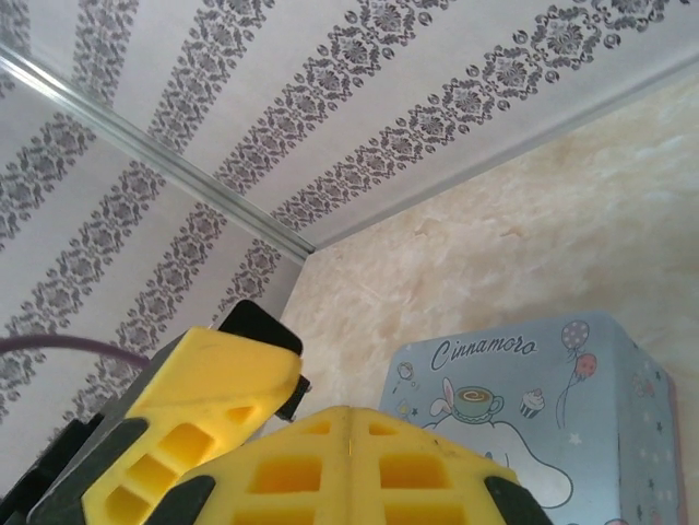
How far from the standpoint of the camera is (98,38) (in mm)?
620

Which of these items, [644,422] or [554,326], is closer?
[644,422]

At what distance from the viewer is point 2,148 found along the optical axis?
678 mm

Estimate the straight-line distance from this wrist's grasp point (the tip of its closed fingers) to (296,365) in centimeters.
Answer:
2.7

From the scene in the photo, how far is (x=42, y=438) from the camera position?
630mm

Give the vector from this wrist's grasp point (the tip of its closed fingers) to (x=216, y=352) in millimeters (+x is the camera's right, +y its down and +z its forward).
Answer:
(-37, -12, 23)

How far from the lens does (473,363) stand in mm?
278

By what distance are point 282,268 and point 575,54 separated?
65.0 centimetres

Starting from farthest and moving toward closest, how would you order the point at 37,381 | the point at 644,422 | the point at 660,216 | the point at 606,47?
1. the point at 37,381
2. the point at 606,47
3. the point at 660,216
4. the point at 644,422

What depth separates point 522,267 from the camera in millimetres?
395

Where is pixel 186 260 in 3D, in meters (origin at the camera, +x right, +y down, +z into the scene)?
(-0.308, -0.012, 0.808)

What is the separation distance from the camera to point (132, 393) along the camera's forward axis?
0.385 ft

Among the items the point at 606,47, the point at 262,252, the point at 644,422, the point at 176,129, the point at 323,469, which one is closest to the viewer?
the point at 323,469

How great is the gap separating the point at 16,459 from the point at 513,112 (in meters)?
0.815

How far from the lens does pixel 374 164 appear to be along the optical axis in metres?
0.654

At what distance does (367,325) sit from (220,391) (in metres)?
0.461

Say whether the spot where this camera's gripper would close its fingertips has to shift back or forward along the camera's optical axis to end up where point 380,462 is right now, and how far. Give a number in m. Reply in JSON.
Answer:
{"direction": "back", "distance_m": 0.024}

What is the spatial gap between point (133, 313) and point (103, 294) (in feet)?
0.187

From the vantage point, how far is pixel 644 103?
0.382 m

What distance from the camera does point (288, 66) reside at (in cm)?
55.2

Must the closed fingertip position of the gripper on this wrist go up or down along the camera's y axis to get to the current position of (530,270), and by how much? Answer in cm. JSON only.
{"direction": "up", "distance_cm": 3.2}

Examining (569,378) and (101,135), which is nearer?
(569,378)

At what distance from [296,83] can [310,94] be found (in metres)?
0.023

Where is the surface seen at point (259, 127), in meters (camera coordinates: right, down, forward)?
(-0.142, -0.219, 0.672)

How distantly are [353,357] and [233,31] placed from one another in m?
0.436

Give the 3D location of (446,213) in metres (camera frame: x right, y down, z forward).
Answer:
(0.123, -0.068, 0.550)

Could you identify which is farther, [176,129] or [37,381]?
[176,129]
